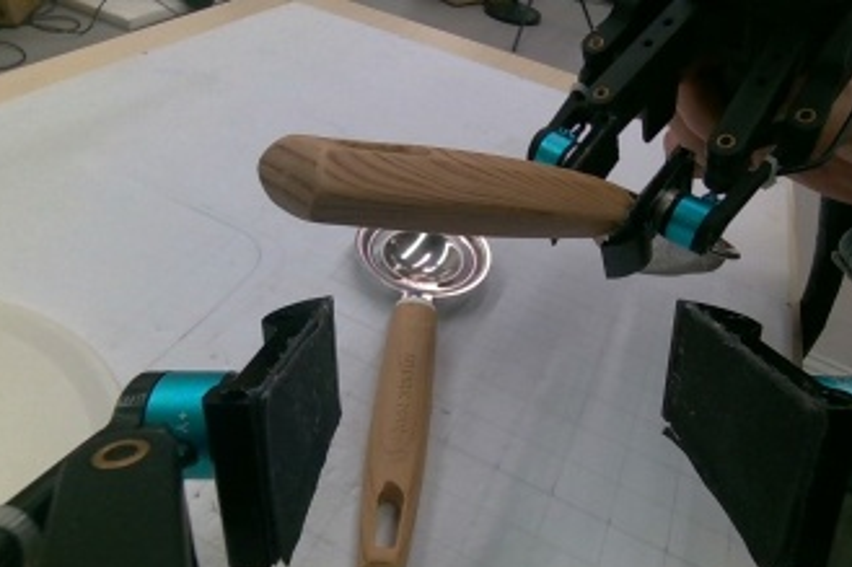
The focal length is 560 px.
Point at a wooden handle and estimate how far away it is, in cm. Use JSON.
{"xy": [340, 182], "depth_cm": 9.0}
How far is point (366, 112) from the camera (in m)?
0.43
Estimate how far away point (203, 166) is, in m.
0.34
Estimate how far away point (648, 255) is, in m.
0.17
